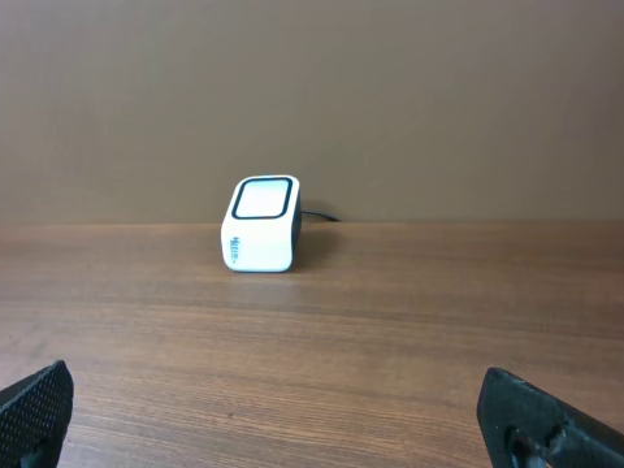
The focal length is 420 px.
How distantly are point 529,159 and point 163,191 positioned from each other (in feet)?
1.766

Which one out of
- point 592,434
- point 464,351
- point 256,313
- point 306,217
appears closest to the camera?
point 592,434

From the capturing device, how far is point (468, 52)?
51.8cm

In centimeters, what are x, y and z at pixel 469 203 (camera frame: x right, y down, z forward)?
(21.6, -4.2, 60.2)

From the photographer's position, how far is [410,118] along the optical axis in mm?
564

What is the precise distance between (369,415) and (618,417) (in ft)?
0.540

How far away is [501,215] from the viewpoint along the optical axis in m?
0.602

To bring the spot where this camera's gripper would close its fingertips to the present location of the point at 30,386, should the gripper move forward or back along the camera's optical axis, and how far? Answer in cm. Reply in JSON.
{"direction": "back", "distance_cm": 1.9}

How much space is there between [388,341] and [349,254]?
0.576ft

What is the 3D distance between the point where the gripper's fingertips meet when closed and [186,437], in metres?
0.254

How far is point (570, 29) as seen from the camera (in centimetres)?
49.1

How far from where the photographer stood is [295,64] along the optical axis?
1.825ft

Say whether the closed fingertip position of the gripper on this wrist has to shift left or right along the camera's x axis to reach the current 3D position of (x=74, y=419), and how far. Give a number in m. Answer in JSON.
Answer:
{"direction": "left", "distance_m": 0.184}

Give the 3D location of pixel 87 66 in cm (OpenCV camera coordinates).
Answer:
(-33.8, -25.2, 60.4)

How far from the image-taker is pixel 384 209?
24.80 inches

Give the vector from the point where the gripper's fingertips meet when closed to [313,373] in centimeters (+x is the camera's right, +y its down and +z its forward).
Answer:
(0.9, 8.3, 26.3)

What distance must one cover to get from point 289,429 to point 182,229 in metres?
0.435

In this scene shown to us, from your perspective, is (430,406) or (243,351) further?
(243,351)

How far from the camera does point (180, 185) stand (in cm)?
66.9

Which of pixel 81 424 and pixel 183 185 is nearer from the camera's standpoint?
pixel 81 424

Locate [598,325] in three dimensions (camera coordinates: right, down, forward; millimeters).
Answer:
(249, 80, 389)

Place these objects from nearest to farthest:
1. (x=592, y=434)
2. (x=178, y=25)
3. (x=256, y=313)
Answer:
(x=592, y=434), (x=256, y=313), (x=178, y=25)

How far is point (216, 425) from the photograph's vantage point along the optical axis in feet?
1.027

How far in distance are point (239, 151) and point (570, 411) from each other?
1.941 ft

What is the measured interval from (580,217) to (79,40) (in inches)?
29.20

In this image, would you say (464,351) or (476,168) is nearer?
(464,351)

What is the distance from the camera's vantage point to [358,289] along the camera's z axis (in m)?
0.472
